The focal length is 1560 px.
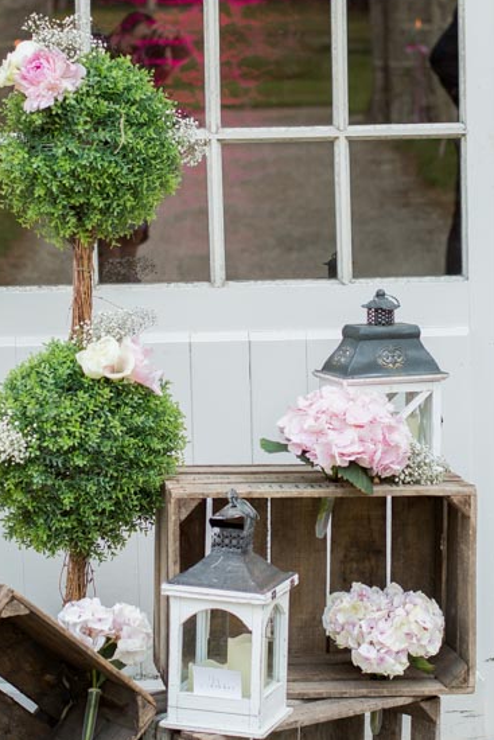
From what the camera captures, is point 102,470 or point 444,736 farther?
point 444,736

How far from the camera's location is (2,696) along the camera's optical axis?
288 cm

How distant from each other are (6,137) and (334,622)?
3.50 ft

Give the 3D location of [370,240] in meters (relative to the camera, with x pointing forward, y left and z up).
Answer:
(4.28, -0.34, 0.36)

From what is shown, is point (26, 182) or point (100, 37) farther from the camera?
point (100, 37)

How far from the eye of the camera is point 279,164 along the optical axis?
737cm

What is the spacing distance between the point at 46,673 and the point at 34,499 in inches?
15.1

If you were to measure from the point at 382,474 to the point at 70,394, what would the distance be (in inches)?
22.1

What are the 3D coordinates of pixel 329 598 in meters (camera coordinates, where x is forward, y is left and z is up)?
(2.97, -0.15, -0.43)

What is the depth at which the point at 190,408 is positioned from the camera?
3.29 meters

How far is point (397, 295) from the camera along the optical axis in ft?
10.9

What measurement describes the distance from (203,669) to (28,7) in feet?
4.58

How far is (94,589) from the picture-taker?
331 centimetres

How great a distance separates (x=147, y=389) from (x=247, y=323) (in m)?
0.59

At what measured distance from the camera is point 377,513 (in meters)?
3.04

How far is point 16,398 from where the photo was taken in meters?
2.67

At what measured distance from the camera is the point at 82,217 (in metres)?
2.74

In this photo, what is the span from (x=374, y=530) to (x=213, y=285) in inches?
24.5

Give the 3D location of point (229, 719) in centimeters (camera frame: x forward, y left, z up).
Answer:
(270, 3, -59)

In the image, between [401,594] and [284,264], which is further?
[284,264]

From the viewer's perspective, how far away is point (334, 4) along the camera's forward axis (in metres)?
3.25
